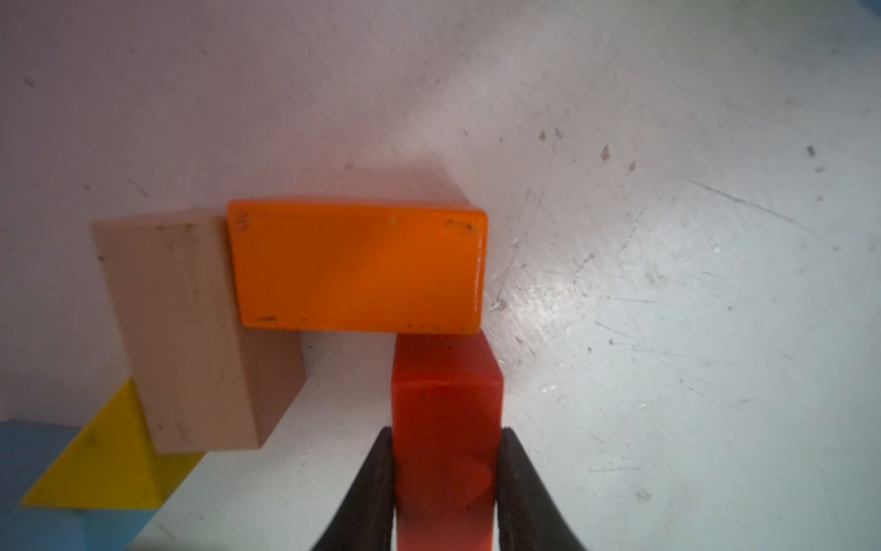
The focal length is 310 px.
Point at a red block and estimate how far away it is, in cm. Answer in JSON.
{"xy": [445, 382], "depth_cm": 7.5}
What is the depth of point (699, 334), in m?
0.111
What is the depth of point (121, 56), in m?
0.087
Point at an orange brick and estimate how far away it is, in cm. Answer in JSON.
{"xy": [357, 267], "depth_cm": 7.3}
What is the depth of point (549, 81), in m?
0.090
